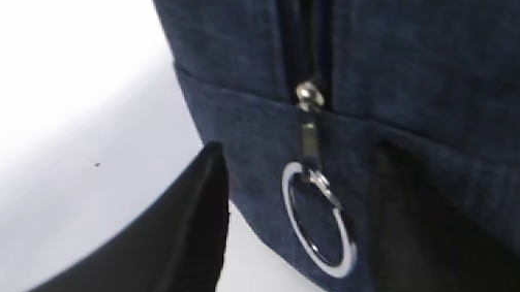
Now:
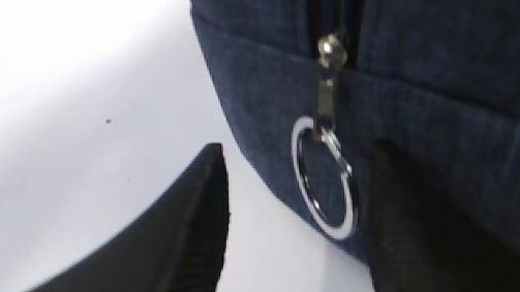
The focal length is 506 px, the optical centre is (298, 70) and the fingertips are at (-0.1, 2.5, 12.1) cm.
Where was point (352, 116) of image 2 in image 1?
[334, 155]
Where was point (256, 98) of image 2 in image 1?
[240, 144]
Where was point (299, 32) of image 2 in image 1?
[278, 80]
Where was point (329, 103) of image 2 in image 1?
[312, 145]
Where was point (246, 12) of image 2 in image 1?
[227, 65]
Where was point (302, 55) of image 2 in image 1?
[282, 101]
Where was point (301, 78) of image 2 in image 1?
[283, 123]
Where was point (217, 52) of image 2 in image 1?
[201, 102]
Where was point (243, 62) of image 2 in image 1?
[226, 111]
